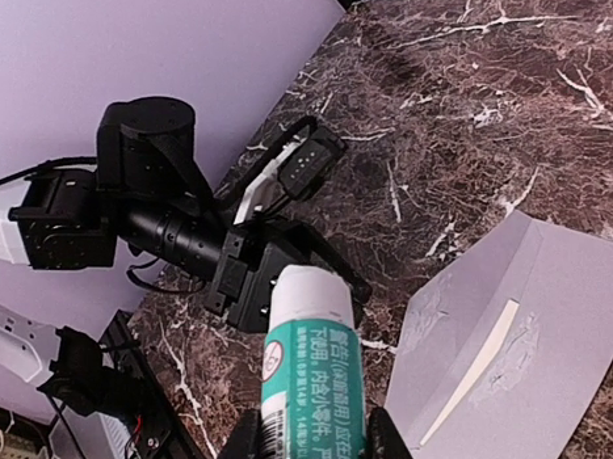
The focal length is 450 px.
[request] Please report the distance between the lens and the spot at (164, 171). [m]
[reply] ~0.298 meters.
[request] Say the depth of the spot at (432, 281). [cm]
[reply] ~34.4 centimeters.
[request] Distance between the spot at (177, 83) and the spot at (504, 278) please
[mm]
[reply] ~568 millimeters.
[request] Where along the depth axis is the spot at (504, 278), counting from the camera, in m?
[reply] ~0.333 meters.
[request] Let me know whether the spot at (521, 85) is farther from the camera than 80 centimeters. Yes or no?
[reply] No.
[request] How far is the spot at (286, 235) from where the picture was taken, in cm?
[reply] ~33.0 centimeters.
